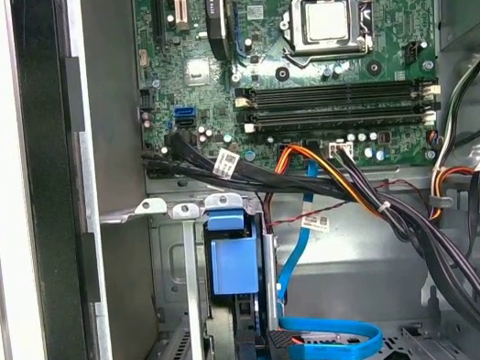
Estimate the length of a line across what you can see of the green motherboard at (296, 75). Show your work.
Real size ≈ 24.6 cm
Endpoints: (139, 75), (436, 75)
Apparent size = 436 - 139 = 297 px
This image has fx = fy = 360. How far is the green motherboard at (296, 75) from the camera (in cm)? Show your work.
Distance = focal length * real size / apparent size = 360 * 24.6 / 297 = 29.8 cm
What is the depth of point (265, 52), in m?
0.300
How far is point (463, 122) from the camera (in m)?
0.306
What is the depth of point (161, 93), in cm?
30.6
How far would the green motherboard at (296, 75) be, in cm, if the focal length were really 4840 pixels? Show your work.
Distance = focal length * real size / apparent size = 4840 * 24.6 / 297 = 400.9 cm
